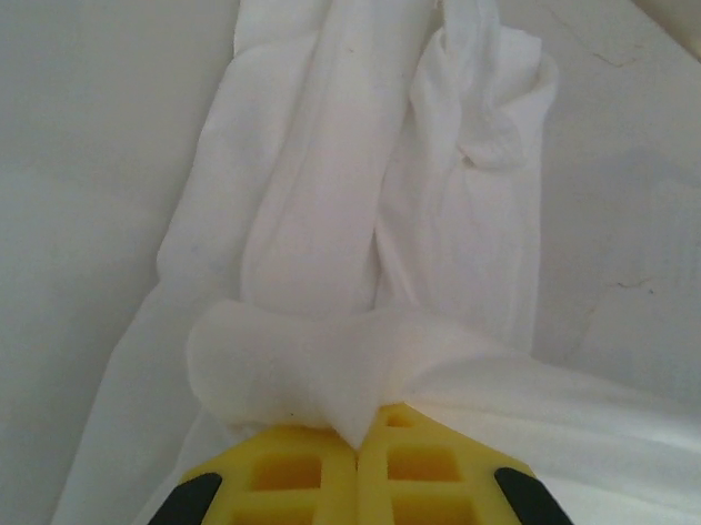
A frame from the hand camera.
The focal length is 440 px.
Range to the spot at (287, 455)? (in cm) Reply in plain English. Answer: About 7.2 cm.
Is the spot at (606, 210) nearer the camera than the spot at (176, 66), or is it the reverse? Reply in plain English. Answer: The spot at (176, 66), it seems.
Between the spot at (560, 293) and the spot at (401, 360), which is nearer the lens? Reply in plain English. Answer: The spot at (401, 360) is closer.
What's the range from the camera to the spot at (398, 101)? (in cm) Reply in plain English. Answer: It's roughly 22.9 cm from the lens.
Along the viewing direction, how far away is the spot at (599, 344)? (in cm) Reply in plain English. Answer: Maybe 30.0 cm.
